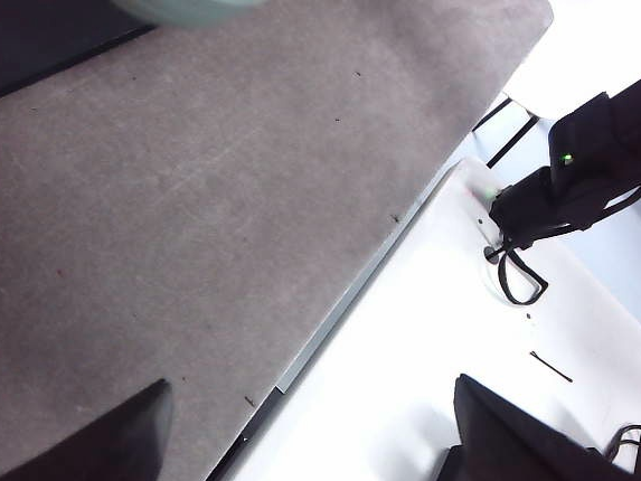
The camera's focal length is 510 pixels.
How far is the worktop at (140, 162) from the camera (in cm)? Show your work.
Physical span ≈ 25.2 cm
Edge pixels: (37, 83), (330, 307)
Apparent span = √((330 − 37)² + (307 − 83)²) = 369 px
Depth = focal length × physical span / apparent span = 510 × 25.2 / 369 = 34.8 cm
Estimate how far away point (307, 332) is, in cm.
36.8
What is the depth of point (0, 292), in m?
0.28
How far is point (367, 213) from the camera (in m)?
0.44
